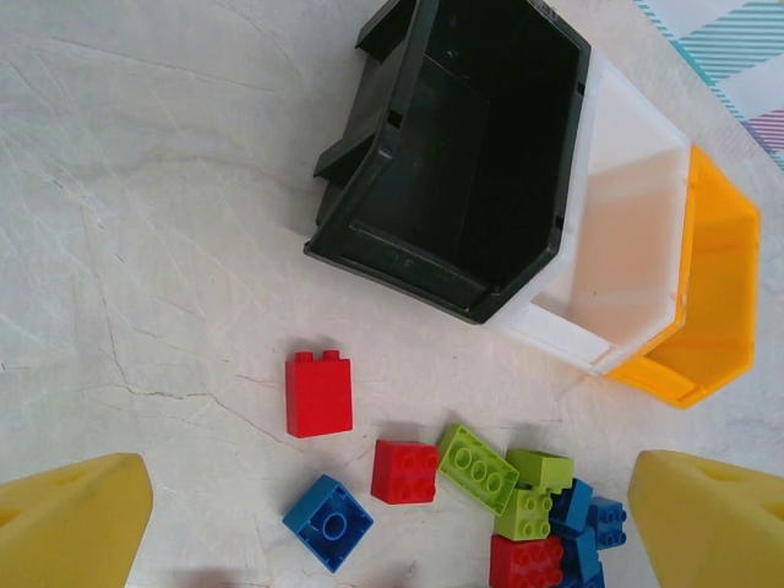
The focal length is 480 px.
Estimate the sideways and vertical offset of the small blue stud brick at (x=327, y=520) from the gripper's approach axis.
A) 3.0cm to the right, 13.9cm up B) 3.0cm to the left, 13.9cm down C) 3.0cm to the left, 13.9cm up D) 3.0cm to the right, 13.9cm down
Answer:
B
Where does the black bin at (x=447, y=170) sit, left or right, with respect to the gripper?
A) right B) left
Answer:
A
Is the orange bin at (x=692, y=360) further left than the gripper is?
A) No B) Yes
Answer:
A
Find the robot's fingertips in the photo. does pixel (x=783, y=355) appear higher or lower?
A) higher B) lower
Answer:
A
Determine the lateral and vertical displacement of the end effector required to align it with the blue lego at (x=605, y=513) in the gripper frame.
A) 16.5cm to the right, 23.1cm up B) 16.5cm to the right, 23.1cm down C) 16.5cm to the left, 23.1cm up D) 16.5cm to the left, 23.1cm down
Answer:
B
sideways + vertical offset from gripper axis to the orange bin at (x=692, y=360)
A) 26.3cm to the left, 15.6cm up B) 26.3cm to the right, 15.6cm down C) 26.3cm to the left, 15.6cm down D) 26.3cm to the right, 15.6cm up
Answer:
B
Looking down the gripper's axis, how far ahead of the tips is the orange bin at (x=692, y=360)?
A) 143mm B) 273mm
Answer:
B
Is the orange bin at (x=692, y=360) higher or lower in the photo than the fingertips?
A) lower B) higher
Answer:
B
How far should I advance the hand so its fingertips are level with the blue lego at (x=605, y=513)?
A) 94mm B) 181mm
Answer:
B
